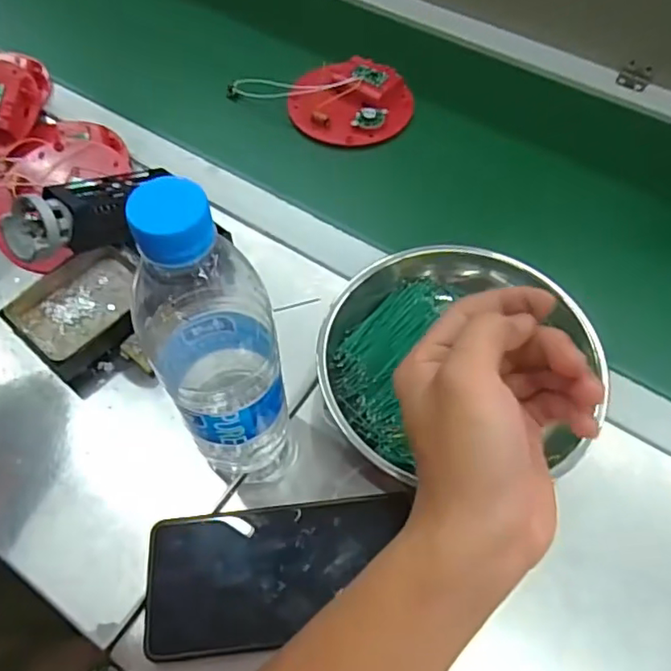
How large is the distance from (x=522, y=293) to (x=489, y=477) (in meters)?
0.095

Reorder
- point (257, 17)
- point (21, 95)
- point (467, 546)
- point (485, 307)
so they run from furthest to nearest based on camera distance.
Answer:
point (257, 17)
point (21, 95)
point (485, 307)
point (467, 546)

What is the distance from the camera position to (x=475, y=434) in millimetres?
241

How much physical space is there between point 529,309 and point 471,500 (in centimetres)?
9.9

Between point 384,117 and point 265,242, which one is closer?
point 265,242

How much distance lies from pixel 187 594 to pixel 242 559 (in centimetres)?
3.6

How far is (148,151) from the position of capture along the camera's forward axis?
55.1cm

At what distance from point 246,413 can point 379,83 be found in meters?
0.411

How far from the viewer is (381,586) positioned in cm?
25.0

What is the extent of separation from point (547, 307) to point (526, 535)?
0.105m

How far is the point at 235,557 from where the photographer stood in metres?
0.349

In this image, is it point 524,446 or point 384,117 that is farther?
point 384,117

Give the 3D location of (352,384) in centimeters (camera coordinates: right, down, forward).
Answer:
(1.2, 3.4, 40.6)

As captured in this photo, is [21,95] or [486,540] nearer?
[486,540]

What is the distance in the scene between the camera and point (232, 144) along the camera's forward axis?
2.866 feet

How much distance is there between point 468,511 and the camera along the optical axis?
0.778 feet

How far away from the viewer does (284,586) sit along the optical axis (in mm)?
348

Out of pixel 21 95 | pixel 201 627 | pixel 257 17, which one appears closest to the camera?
pixel 201 627

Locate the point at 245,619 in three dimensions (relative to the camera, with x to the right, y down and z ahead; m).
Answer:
(-0.052, 0.166, 0.341)

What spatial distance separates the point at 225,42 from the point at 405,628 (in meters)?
0.822

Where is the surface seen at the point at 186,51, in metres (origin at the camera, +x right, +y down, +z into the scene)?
(-0.213, -0.406, 0.833)

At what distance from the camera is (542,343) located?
0.276 m

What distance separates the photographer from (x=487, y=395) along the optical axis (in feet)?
0.810
